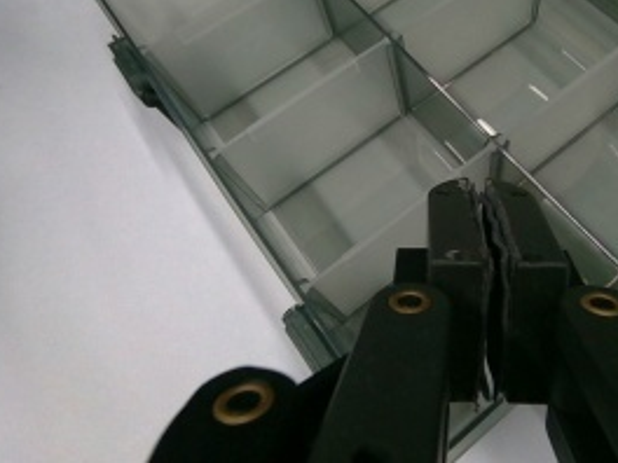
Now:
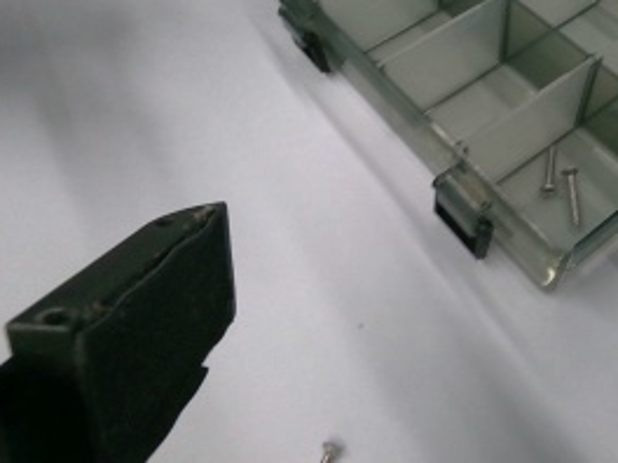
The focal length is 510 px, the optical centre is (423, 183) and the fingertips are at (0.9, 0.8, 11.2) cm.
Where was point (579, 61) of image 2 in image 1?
[479, 146]
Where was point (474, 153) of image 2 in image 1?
[325, 289]
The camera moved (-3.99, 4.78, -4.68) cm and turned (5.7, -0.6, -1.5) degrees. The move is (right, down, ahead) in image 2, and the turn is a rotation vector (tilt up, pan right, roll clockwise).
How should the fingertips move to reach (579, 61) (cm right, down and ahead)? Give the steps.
Same point in image 1: (479, 146)
Lens distortion: small
With the camera's turn undone = (479, 146) rotated by (-5.7, 0.6, 1.5) degrees = (485, 198)
Disparity in y = 198 - 61 = 137 px
Pixels from centre = 198 - 183 = 15 px
Depth = (focal length * move down - pixels from centre * move ahead) / disparity = (510 * 4.78 - 15 * (-4.68)) / 137 = (2437.8 - (-70.2)) / 137 = 2508 / 137 = 18.3 cm
Right of the camera = (x - centre x) * depth / focal length = (579 - 423) * 18.3 / 510 = 5.6 cm
Down from the camera = (y - centre y) * depth / focal length = (61 - 183) * 18.3 / 510 = -4.4 cm
From the fingertips = (right, down, depth) - fingertips = (5.6, -4.4, 18.3) - (0.9, 0.8, 11.2) = (4.7, -5.2, 7.1) cm
If I closed now, would that point be between the fingertips? no
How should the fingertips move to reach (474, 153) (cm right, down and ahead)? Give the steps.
Same point in image 1: (325, 289)
Lens distortion: small
With the camera's turn undone = (325, 289) rotated by (-5.7, 0.6, 1.5) degrees = (325, 340)
Disparity in y = 340 - 153 = 187 px
Pixels from centre = 340 - 183 = 157 px
Depth = (focal length * move down - pixels from centre * move ahead) / disparity = (510 * 4.78 - 157 * (-4.68)) / 187 = (2437.8 - (-734.76)) / 187 = 3172.56 / 187 = 17.0 cm
Right of the camera = (x - centre x) * depth / focal length = (474 - 423) * 17.0 / 510 = 1.7 cm
Down from the camera = (y - centre y) * depth / focal length = (153 - 183) * 17.0 / 510 = -1.0 cm
From the fingertips = (right, down, depth) - fingertips = (1.7, -1.0, 17.0) - (0.9, 0.8, 11.2) = (0.8, -1.8, 5.8) cm
If I closed now, would that point be between the fingertips? no
